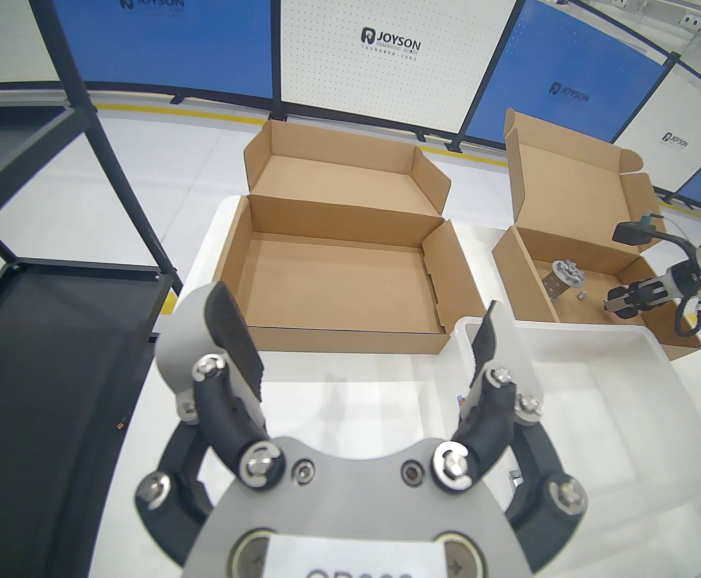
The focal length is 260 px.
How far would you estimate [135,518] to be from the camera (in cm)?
20.9

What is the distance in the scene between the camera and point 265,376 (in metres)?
0.299

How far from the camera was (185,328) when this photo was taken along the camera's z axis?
8.2cm

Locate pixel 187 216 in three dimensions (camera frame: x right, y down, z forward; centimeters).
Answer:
(-78.2, -36.1, 123.9)

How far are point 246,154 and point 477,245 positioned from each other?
0.447 metres

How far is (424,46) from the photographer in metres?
1.502

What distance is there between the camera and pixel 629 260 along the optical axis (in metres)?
0.512

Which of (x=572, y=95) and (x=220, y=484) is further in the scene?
(x=572, y=95)

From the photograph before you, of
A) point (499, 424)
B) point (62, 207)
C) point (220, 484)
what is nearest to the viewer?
point (499, 424)

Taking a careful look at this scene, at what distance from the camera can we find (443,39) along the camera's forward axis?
147.9 cm

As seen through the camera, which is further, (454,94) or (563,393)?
(454,94)

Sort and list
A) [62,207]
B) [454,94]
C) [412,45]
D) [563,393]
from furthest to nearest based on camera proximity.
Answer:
[454,94] → [412,45] → [62,207] → [563,393]

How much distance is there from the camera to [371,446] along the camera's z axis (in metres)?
0.277

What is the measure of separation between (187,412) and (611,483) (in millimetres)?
484

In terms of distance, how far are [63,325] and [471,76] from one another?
2321mm

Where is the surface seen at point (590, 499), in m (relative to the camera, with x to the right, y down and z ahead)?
(0.287, 0.249, 0.278)

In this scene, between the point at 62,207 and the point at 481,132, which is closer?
the point at 62,207

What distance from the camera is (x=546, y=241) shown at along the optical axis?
48.9 centimetres

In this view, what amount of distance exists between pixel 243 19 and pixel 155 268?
1.796 metres

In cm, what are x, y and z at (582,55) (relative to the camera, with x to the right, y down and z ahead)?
(157.5, -159.5, 154.8)

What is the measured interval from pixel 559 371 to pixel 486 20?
2.091 metres

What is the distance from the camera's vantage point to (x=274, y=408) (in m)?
0.282

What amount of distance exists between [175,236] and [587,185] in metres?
1.435
